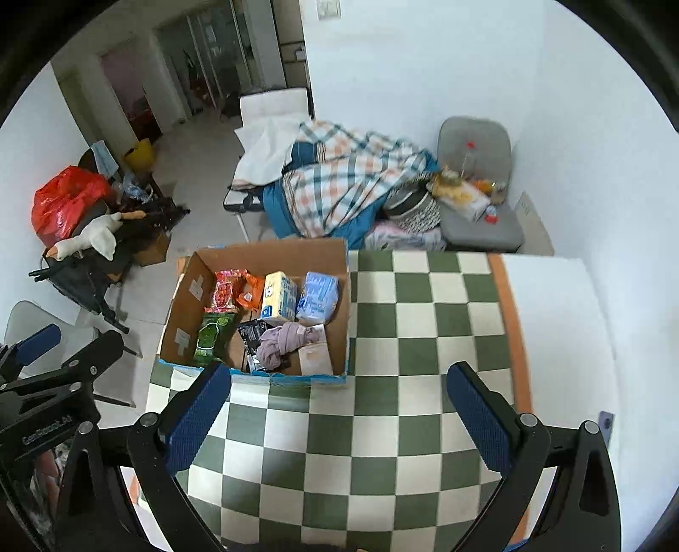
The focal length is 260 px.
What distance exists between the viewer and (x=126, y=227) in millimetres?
1358

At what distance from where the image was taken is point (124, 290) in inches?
60.88

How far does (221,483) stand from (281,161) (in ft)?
3.953

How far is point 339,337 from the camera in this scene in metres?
0.493

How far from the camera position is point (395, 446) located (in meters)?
0.389

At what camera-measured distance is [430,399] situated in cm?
42.6

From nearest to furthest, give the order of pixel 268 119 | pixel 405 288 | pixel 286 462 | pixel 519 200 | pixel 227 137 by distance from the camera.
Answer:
pixel 286 462 < pixel 405 288 < pixel 519 200 < pixel 268 119 < pixel 227 137

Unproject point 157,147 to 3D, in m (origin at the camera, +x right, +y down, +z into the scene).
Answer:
(-2.771, -2.180, 2.905)

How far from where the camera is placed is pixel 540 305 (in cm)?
49.0

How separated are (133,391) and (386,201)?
176.7 centimetres

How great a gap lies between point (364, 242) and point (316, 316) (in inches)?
28.55

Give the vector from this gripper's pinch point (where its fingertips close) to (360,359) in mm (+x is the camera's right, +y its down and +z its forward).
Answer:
(44, 95, 349)

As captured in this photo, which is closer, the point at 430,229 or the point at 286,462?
the point at 286,462

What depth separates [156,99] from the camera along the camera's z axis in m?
2.705

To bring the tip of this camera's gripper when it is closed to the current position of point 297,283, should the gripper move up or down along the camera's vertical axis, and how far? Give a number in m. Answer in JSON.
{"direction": "up", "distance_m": 0.047}

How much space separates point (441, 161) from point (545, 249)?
62.0 cm

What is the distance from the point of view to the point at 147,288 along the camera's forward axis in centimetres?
153.4

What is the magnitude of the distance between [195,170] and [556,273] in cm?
296.4

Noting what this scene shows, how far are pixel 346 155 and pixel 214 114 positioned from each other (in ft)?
12.277

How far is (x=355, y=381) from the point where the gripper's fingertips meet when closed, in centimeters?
35.6

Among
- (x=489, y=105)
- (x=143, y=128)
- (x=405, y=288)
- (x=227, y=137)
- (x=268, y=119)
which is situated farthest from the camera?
(x=143, y=128)

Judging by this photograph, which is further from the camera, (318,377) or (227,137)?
(227,137)

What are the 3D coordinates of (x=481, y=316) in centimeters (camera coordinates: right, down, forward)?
(30.9, 5.9, 49.7)

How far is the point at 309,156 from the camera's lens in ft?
3.364

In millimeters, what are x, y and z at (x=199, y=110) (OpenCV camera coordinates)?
(-2534, -3286, 3513)

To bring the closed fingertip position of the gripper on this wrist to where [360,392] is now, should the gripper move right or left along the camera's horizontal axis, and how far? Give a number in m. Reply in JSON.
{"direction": "right", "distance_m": 0.042}

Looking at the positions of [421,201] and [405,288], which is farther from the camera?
[421,201]
